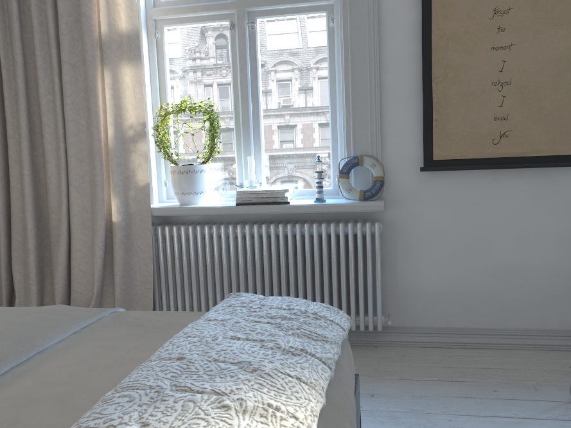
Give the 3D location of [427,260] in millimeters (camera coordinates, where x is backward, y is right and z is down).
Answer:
(-2878, 716, 233)

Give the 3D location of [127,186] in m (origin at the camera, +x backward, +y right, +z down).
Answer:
(-2.89, -0.80, -0.14)

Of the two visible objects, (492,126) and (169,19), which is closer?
(492,126)

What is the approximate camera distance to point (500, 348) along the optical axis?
281cm

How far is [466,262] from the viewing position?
2.84 metres

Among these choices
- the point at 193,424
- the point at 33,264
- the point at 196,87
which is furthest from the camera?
the point at 196,87

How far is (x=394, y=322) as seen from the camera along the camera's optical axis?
2.95m

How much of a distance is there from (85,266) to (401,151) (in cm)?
171

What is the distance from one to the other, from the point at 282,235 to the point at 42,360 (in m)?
1.63

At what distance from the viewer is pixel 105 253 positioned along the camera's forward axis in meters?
2.95

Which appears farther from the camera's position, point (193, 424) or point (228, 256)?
point (228, 256)

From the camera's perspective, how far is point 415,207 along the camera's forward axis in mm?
2857

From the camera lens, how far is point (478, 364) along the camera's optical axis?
2.63m

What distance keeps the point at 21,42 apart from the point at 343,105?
5.43 ft

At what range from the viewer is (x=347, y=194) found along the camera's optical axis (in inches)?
110

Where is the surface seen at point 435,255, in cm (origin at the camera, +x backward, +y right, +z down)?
(-287, 75, 21)

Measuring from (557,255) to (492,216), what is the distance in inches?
14.0

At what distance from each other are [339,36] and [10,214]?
1962mm

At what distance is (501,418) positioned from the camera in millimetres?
2106

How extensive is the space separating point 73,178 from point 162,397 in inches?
85.4

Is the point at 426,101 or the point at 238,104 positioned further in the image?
the point at 238,104

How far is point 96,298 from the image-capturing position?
2.87 m

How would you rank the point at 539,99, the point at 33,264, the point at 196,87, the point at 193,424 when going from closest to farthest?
the point at 193,424 → the point at 539,99 → the point at 33,264 → the point at 196,87
